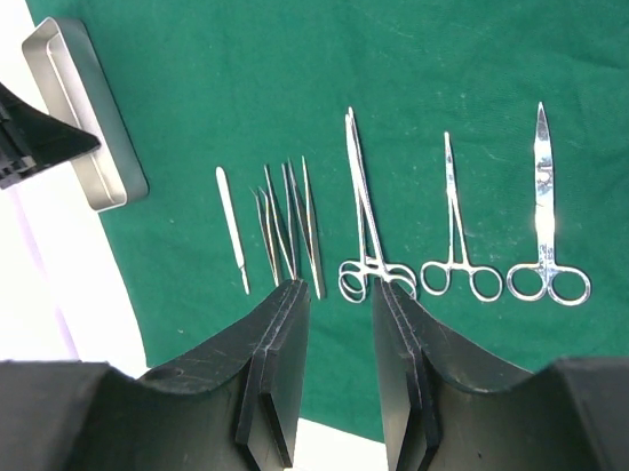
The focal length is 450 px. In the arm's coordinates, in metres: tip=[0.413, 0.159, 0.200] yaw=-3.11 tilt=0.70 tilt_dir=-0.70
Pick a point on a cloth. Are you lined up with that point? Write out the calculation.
Cloth: at (237, 56)
Where the gripper would land, going straight down: (489, 155)
Gap right in the picture ≈ -0.216 m
Gap up in the picture ≈ 0.054 m
Picture right, in the arm's axes = (cos(yaw), sin(yaw)) = (cos(-3.11), sin(-3.11)) = (-1.000, -0.032)
Picture up, in the arm's axes = (-sin(yaw), cos(yaw)) = (0.032, -1.000)
Move = gap right × picture right + gap up × picture up = -0.216 × (-1.000, -0.032) + 0.054 × (0.032, -1.000) = (0.218, -0.047) m
Target = tip + move = (0.413, 0.159) + (0.218, -0.047) = (0.631, 0.112) m
Distance to move = √(0.218² + (-0.047)²) = 0.223 m
Lined up (within 0.02 m)? 0.223 ≥ 0.02, so no
